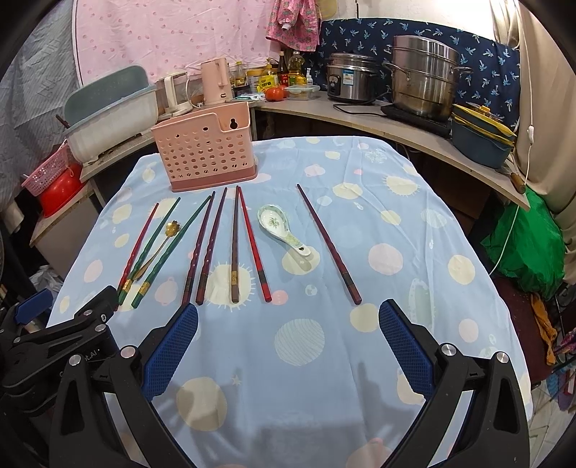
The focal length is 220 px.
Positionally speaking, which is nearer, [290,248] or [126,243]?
[290,248]

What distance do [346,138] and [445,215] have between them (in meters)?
0.33

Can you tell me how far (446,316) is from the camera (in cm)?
19.1

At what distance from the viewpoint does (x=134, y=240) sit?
1.031 feet

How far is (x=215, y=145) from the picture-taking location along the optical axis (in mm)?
361

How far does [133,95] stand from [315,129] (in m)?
0.75

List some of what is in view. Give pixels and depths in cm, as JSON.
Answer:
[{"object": "rice cooker", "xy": [351, 77], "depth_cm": 77.8}, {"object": "steel pot", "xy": [425, 77], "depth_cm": 49.8}]

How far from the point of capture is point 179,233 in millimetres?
311

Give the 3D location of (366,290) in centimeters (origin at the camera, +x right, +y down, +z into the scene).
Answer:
(8.5, 5.3, 23.4)

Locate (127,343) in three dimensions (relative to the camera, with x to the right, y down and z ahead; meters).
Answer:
(-0.187, 0.116, 0.186)

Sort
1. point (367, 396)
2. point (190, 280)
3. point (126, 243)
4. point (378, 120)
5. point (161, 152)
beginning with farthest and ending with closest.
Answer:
point (378, 120) → point (161, 152) → point (126, 243) → point (190, 280) → point (367, 396)

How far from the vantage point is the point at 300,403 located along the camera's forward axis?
0.503 ft

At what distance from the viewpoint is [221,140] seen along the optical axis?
0.36 meters

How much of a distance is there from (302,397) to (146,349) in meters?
0.14

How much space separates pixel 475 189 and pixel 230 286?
755 millimetres

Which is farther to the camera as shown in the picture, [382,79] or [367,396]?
[382,79]

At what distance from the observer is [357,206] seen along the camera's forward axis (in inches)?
13.14

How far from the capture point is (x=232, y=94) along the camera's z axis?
98.5 centimetres
